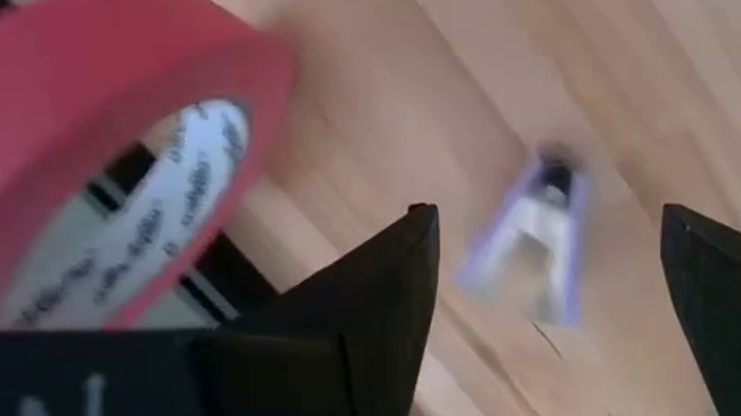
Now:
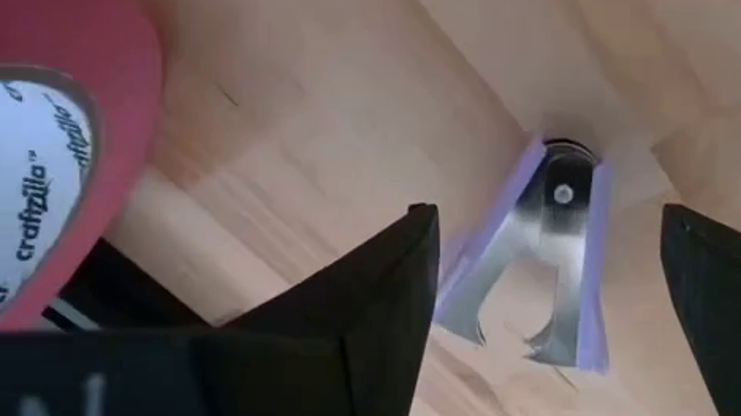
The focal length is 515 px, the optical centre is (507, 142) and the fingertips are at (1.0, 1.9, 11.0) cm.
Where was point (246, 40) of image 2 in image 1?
[344, 80]
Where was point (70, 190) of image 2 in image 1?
[220, 182]
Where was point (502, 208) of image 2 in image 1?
[509, 206]
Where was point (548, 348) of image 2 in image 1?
[540, 306]
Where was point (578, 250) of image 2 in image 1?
[564, 239]
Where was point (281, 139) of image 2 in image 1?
[357, 152]
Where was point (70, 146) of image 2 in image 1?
[228, 149]
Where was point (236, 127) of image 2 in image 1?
[328, 142]
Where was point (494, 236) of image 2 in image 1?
[503, 226]
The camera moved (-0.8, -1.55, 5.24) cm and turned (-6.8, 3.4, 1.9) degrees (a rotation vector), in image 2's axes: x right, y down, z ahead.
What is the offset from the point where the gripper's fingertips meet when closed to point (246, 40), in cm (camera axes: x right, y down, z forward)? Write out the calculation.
Match in image 1: (344, 80)
Lens distortion: small
With the camera's turn undone = (344, 80) rotated by (6.8, -3.4, -1.9) degrees = (303, 21)
Disparity in x = 303 - 246 = 57 px
Pixels from centre = 303 - 507 = -204 px
Depth = (focal length * move right - pixels from centre * move ahead) / disparity = (515 * (-0.8) - (-204) * 5.24) / 57 = (-412 - (-1068.96)) / 57 = 656.96 / 57 = 11.5 cm
Right of the camera = (x - centre x) * depth / focal length = (246 - 507) * 11.5 / 515 = -5.8 cm
Down from the camera = (y - centre y) * depth / focal length = (40 - 142) * 11.5 / 515 = -2.3 cm
Offset = (right, down, depth) - fingertips = (-5.8, -2.3, 11.5) - (1.0, 1.9, 11.0) = (-6.8, -4.2, 0.5) cm
If I closed now, would that point be between the fingertips? no
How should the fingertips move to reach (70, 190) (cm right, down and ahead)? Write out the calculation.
Match in image 1: (220, 182)
Lens distortion: small
With the camera's turn undone = (220, 182) rotated by (6.8, -3.4, -1.9) degrees = (180, 131)
Disparity in x = 180 - 70 = 110 px
Pixels from centre = 180 - 507 = -327 px
Depth = (focal length * move right - pixels from centre * move ahead) / disparity = (515 * (-0.8) - (-327) * 5.24) / 110 = (-412 - (-1713.48)) / 110 = 1301.48 / 110 = 11.8 cm
Right of the camera ≈ -10.2 cm
Down from the camera ≈ 1.1 cm
Offset = (right, down, depth) - fingertips = (-10.2, 1.1, 11.8) - (1.0, 1.9, 11.0) = (-11.2, -0.8, 0.8) cm
If I closed now, would that point be between the fingertips? no
